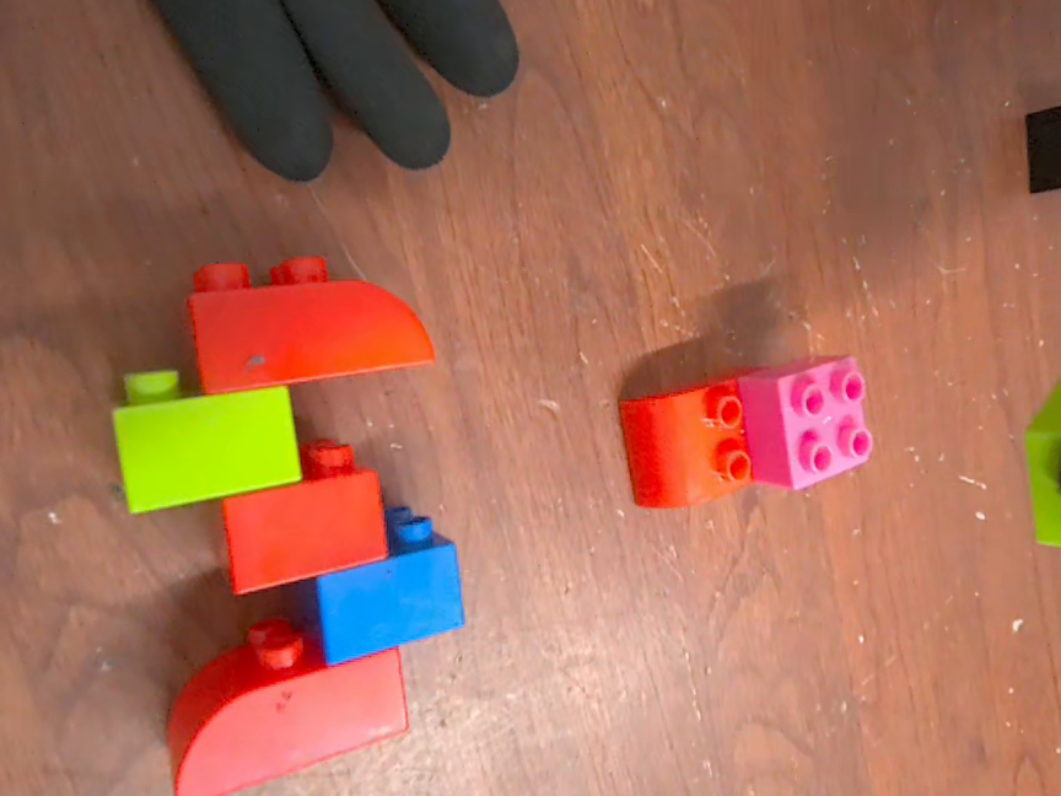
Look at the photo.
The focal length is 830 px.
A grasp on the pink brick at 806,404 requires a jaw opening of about 37 millimetres.
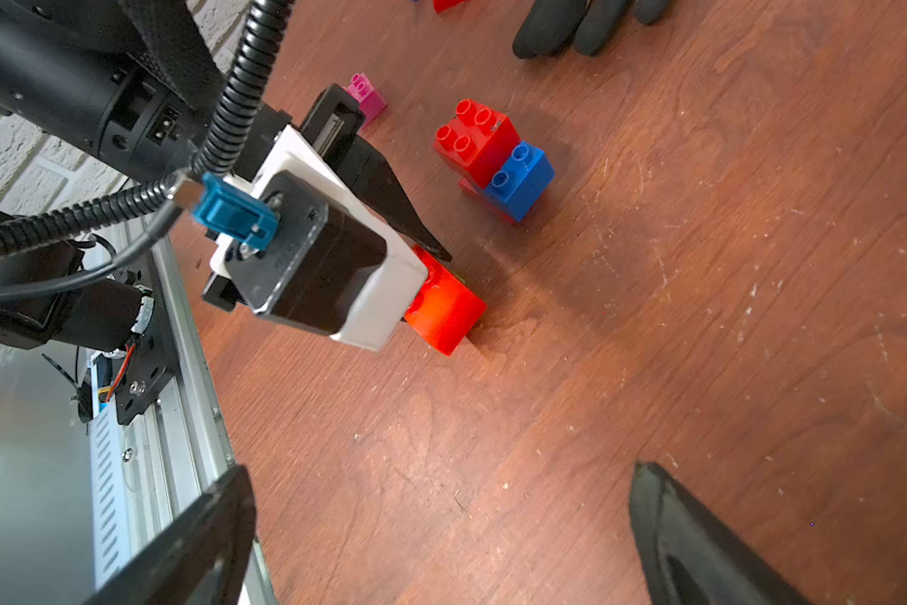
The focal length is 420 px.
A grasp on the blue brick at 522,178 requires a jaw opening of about 33 millimetres.
